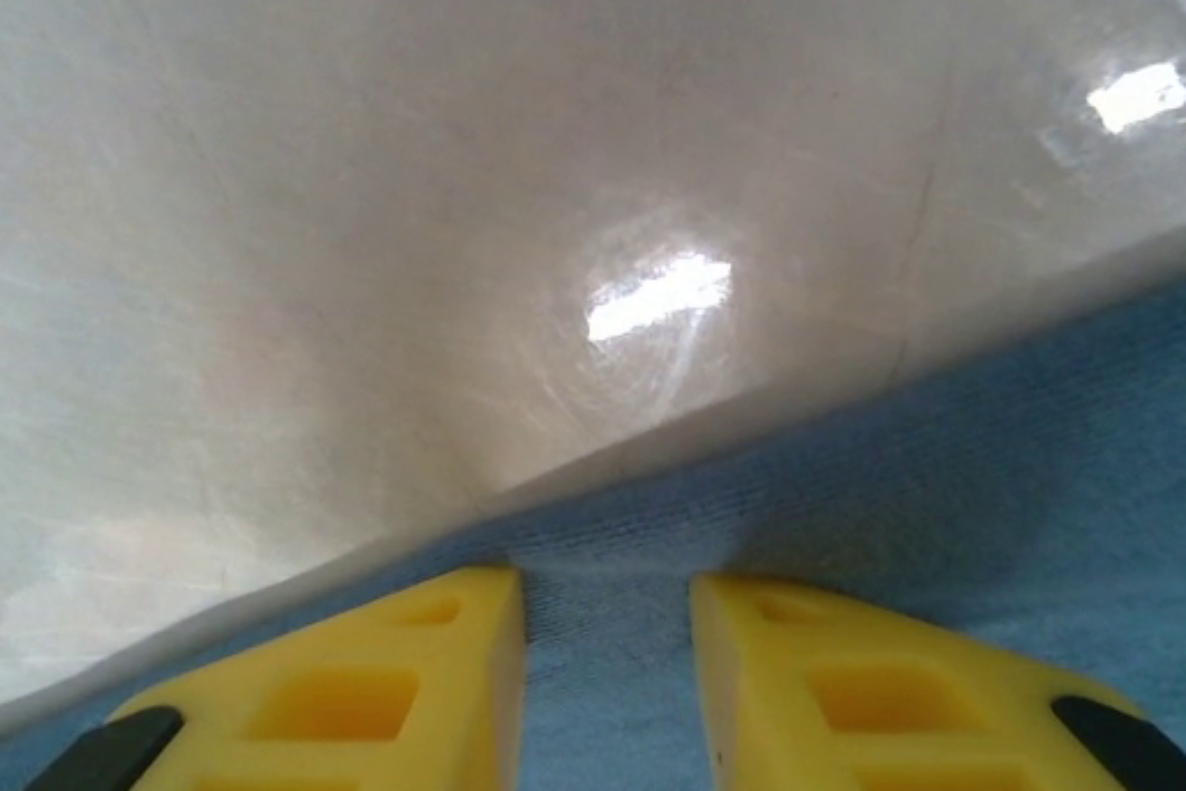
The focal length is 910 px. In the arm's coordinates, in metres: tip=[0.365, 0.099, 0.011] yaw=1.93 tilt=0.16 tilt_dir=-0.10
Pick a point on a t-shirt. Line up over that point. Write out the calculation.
T-shirt: at (1161, 472)
Spot straight below the gripper: (609, 607)
Gap right in the picture ≈ 0.043 m
Gap up in the picture ≈ 0.029 m
Picture right, in the arm's axes = (cos(yaw), sin(yaw)) = (cos(1.93), sin(1.93)) = (-0.352, 0.936)
Picture up, in the arm's axes = (-sin(yaw), cos(yaw)) = (-0.936, -0.352)
Move = gap right × picture right + gap up × picture up = 0.043 × (-0.352, 0.936) + 0.029 × (-0.936, -0.352) = (-0.042, 0.030) m
New position = tip + move = (0.365, 0.099) + (-0.042, 0.030) = (0.323, 0.129) m
Distance to move = √((-0.042)² + 0.030²) = 0.052 m
Lined up to begin with (within 0.02 m)? 0.052 ≥ 0.02, so no
